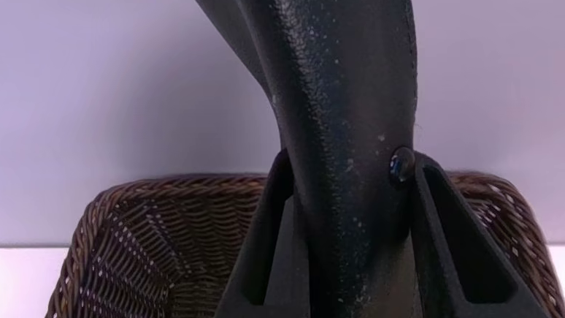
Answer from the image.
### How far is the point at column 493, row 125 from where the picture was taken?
approx. 27.7 cm

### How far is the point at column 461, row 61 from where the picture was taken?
approx. 24.2 cm

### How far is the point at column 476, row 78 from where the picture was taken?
approx. 25.0 cm

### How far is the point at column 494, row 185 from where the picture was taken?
approx. 30.2 cm

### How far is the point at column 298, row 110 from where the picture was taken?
approx. 8.3 cm

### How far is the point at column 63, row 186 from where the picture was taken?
approx. 36.5 cm

